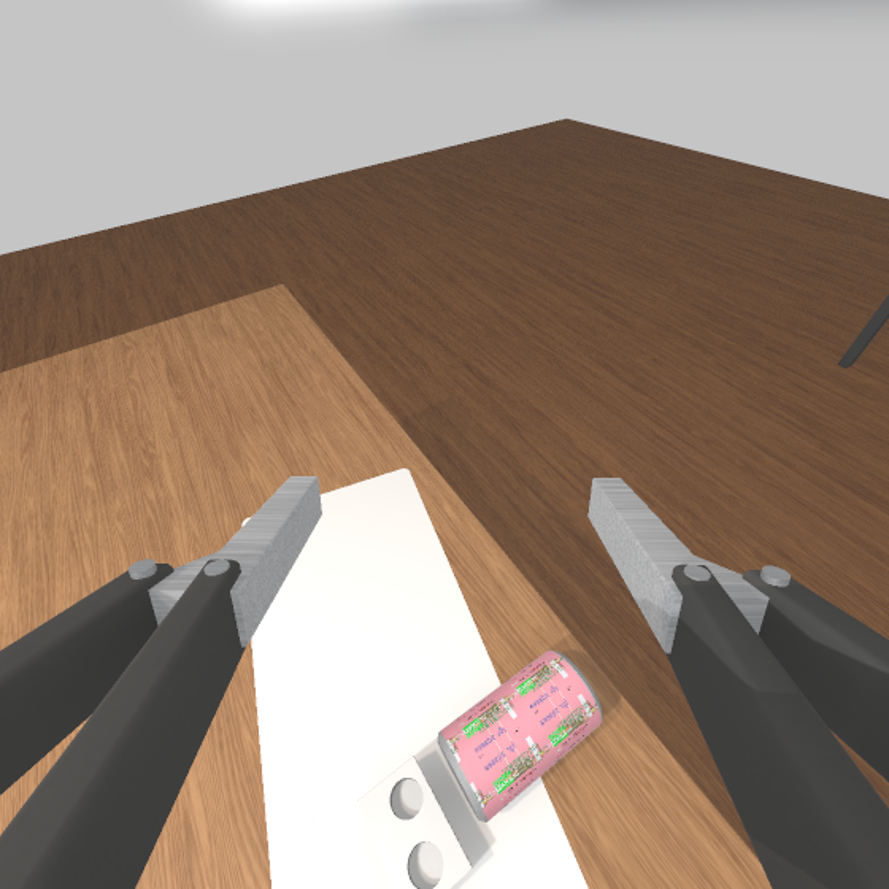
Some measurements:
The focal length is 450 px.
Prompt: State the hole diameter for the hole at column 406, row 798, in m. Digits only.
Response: 0.025

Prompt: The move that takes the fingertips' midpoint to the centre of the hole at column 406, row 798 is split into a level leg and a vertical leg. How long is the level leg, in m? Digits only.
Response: 0.068

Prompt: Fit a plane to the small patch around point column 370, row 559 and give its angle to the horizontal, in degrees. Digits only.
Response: 0

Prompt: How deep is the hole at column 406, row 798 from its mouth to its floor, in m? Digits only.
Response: 0.012

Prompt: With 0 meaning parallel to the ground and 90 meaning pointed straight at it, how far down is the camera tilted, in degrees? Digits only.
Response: 47

